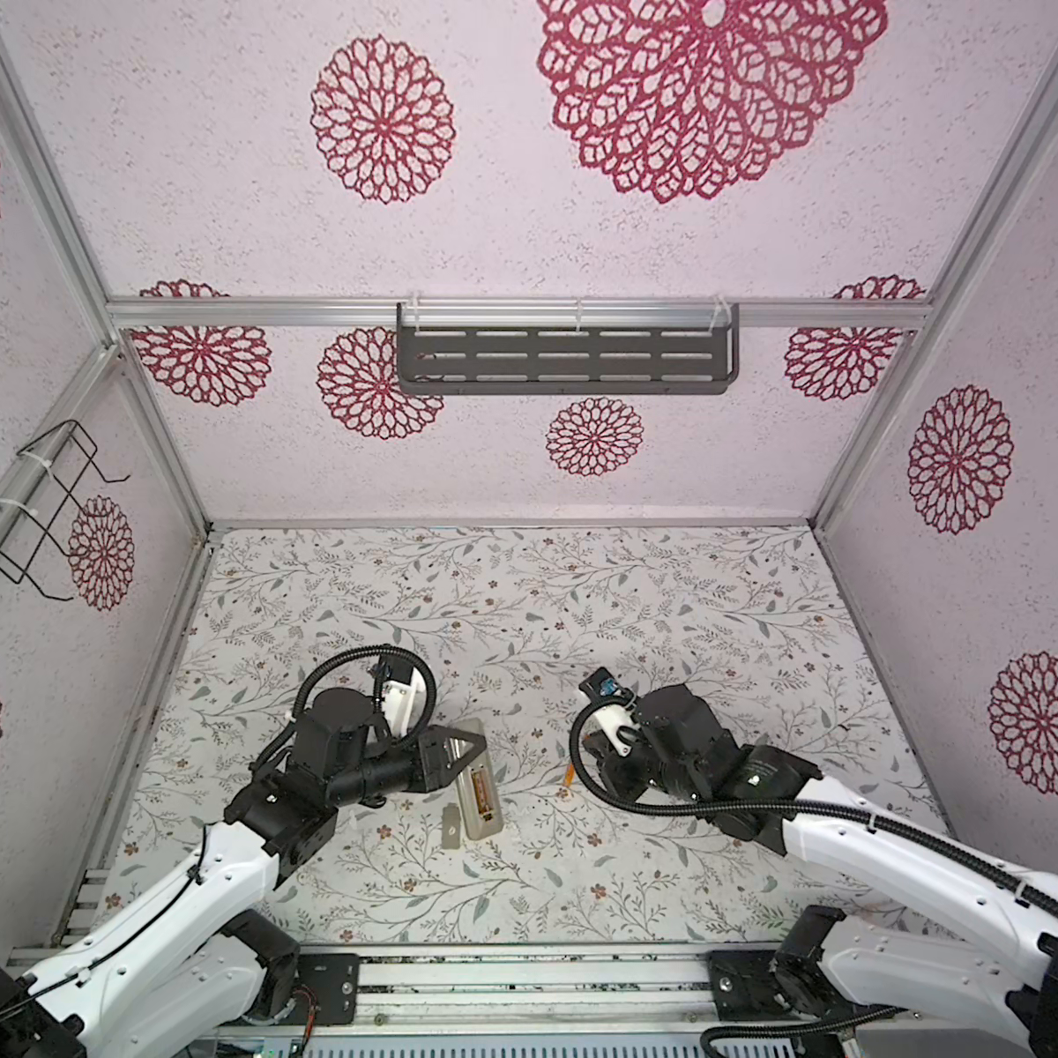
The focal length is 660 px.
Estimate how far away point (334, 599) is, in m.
1.13
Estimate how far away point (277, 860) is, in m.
0.56
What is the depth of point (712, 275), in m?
0.93
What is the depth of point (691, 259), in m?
0.91
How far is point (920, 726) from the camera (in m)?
1.02
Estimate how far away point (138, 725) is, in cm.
101.4
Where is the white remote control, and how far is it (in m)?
(482, 811), 0.738 m
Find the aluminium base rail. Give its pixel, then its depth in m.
(413, 994), 0.762 m
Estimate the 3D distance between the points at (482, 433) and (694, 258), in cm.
41.7
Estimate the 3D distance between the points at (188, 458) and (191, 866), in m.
0.83
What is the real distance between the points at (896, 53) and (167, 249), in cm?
91.9
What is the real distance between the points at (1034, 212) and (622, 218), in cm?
50.0
